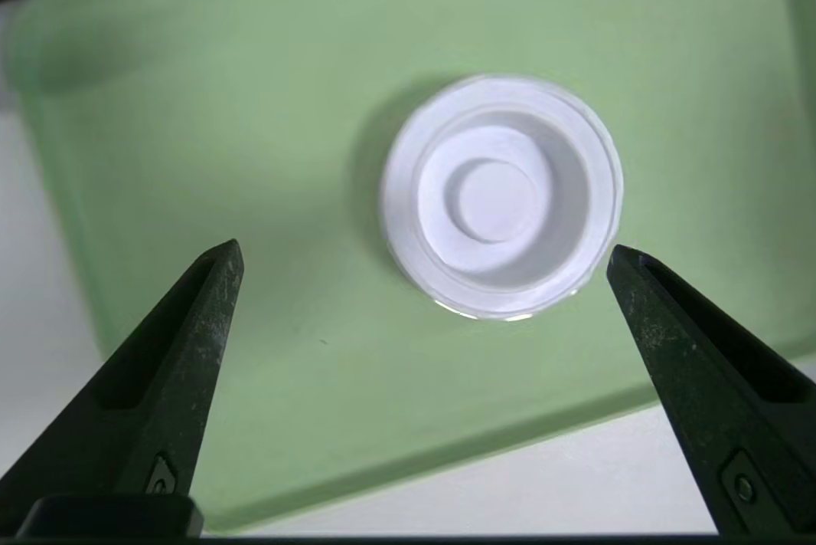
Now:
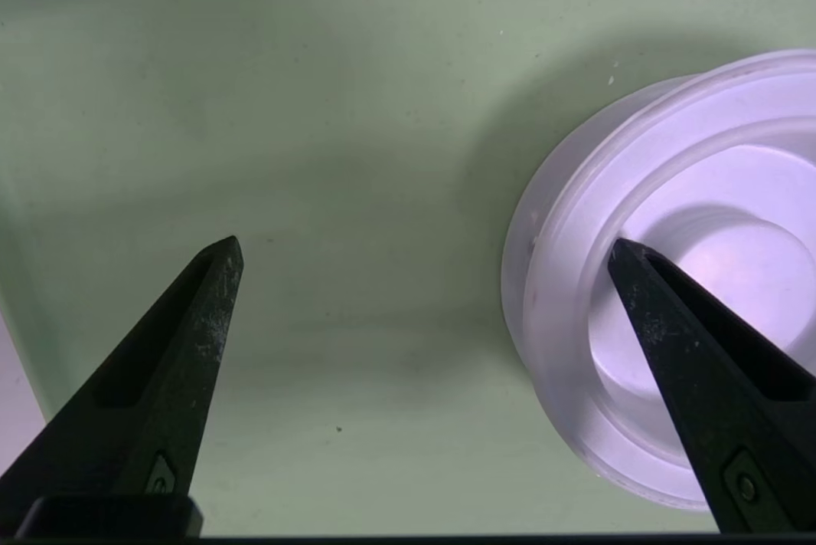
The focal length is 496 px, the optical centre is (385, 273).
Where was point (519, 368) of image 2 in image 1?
[395, 277]
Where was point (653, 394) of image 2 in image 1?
[466, 268]
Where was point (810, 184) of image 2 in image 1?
[516, 142]
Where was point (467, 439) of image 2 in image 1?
[370, 330]
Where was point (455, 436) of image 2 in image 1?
[362, 329]
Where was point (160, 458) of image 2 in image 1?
on the gripper
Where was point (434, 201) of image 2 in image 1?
[330, 178]
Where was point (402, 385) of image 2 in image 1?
[324, 298]
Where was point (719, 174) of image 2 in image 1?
[472, 141]
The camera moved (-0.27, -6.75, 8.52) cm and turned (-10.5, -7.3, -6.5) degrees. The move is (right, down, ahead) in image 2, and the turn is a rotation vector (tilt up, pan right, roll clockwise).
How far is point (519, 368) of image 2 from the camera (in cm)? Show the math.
Same point in image 1: (395, 277)
Lens distortion: small
Without the rotation = (395, 277) rotated by (10.5, 7.3, 6.5) degrees = (464, 190)
Shift in y = 190 - 368 = -178 px
Pixels from centre = 190 - 273 = -83 px
Depth = (focal length * move down - pixels from centre * move ahead) / shift = (496 * (-6.75) - (-83) * 8.52) / (-178) = (-3348 - (-707.16)) / (-178) = -2640.84 / (-178) = 14.8 cm
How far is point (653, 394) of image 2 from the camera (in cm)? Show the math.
Same point in image 1: (466, 268)
Lens distortion: small
Without the rotation = (466, 268) rotated by (10.5, 7.3, 6.5) degrees = (540, 188)
Shift in y = 188 - 394 = -206 px
Pixels from centre = 188 - 273 = -85 px
Depth = (focal length * move down - pixels from centre * move ahead) / shift = (496 * (-6.75) - (-85) * 8.52) / (-206) = (-3348 - (-724.2)) / (-206) = -2623.8 / (-206) = 12.7 cm
